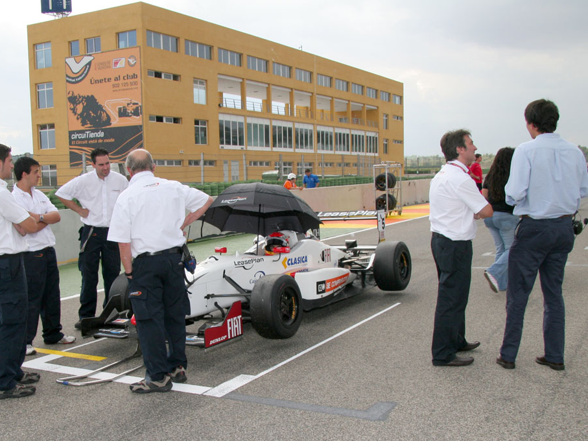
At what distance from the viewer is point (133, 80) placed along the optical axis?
41.4 meters

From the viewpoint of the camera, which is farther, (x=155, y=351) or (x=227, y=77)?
(x=227, y=77)

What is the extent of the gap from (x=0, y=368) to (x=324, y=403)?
8.52 ft

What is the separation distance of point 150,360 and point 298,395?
1.22 metres

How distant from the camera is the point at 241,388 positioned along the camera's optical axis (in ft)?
14.5

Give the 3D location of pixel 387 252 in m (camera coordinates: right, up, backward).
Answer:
(1.26, -0.43, -7.46)

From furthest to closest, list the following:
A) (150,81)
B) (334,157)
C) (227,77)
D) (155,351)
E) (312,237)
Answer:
(227,77) → (150,81) → (334,157) → (312,237) → (155,351)

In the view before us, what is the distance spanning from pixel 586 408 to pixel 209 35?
4763 cm

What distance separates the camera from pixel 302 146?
58476mm

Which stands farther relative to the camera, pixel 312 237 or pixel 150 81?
pixel 150 81

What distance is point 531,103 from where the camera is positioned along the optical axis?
461 cm

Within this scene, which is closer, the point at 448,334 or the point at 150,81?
the point at 448,334

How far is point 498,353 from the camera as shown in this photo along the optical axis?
506 centimetres

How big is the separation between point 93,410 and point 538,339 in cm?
411

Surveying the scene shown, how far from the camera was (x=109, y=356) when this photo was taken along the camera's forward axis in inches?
213

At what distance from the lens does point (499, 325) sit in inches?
236

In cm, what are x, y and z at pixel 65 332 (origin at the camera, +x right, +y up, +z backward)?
(-265, -130, -634)

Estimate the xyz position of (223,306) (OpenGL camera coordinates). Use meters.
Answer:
(-0.74, -0.90, -5.74)

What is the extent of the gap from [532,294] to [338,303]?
8.39 ft

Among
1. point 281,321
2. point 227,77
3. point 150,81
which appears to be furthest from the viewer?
point 227,77

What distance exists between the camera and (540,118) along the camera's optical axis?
178 inches

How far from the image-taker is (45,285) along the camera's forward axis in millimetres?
5894

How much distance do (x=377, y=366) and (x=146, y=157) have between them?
269cm
